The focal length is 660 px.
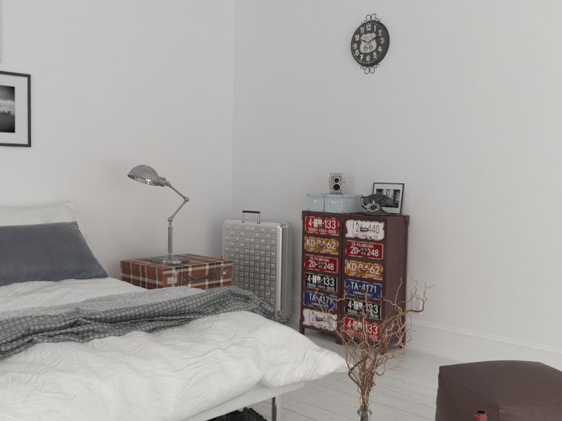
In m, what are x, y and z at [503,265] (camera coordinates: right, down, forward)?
(1.39, 0.35, 4.15)

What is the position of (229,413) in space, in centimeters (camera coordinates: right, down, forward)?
(-24, 95, 306)

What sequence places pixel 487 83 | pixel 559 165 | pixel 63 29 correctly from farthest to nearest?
pixel 63 29 → pixel 487 83 → pixel 559 165

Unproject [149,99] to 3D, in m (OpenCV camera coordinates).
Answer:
(-1.03, -0.87, 5.11)

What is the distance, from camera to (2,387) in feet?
6.96

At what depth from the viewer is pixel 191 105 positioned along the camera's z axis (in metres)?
5.42

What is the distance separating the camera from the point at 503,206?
413 cm

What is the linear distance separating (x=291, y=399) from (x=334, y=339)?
51.9 inches

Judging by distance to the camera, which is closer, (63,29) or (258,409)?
(258,409)

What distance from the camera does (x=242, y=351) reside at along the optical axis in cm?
275

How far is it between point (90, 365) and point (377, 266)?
2.47 metres

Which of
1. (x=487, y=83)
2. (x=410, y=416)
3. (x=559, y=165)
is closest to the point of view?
(x=410, y=416)

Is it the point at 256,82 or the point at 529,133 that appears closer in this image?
the point at 529,133

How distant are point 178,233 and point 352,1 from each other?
2269 mm

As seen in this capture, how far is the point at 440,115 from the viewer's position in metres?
4.40

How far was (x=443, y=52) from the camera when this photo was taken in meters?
4.37

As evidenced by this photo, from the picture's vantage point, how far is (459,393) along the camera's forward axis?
107 inches

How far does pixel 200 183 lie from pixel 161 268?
49.9 inches

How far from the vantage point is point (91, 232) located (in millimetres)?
4795

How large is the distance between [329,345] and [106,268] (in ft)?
5.76

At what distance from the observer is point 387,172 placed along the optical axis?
4.70 m

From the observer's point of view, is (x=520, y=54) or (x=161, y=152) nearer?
(x=520, y=54)

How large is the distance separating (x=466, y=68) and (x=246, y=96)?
2032 mm
